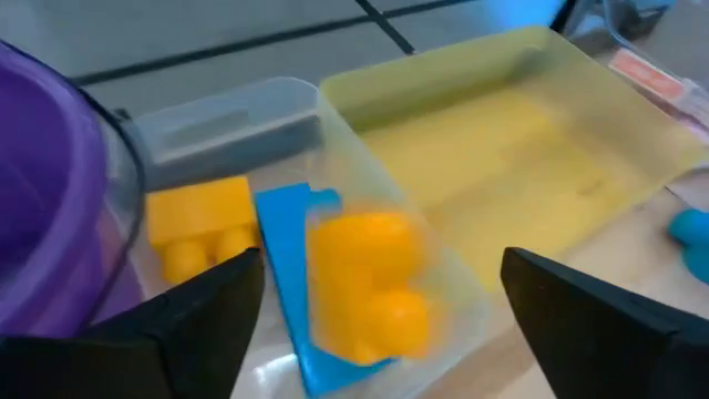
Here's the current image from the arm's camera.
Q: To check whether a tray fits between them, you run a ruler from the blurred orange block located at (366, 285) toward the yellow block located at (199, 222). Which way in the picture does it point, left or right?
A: left
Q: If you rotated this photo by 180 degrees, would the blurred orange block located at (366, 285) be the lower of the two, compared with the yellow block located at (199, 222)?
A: no
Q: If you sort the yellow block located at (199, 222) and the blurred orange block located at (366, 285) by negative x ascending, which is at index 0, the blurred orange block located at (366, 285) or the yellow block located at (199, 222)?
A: the blurred orange block
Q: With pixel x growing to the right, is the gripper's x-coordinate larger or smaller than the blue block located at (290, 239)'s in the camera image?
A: larger
